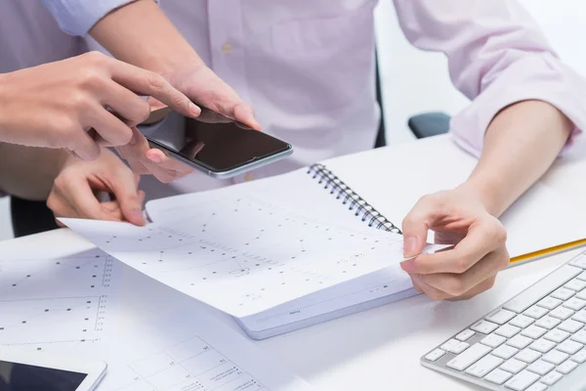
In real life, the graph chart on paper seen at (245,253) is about 26.9cm long.
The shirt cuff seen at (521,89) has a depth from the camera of 105.9cm.
